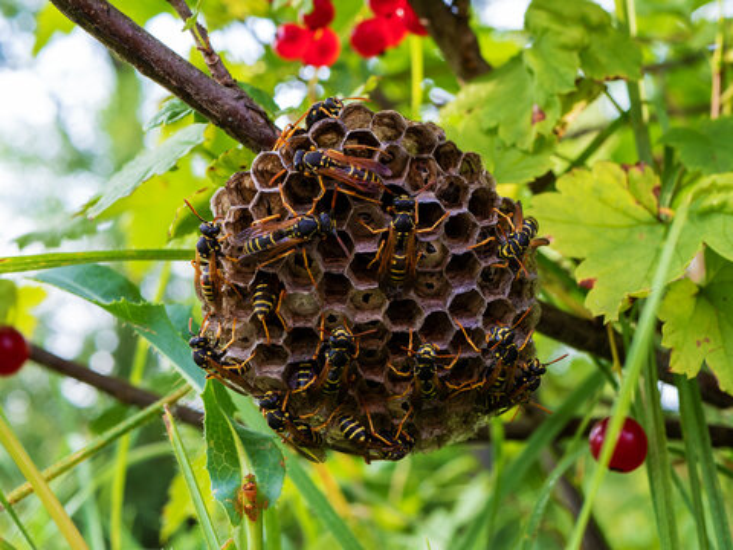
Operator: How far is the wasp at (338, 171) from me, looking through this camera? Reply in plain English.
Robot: Close to 17.2 cm.
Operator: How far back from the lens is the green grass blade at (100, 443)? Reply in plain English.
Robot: 20.7 cm, roughly.
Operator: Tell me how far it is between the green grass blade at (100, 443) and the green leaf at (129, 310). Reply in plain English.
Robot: ~2.6 cm
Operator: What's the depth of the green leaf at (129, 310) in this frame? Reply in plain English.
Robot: It's about 20.8 cm away.
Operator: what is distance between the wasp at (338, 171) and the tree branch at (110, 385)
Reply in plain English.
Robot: About 10.7 cm.
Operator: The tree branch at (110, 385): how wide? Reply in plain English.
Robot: Probably around 0.4 cm.
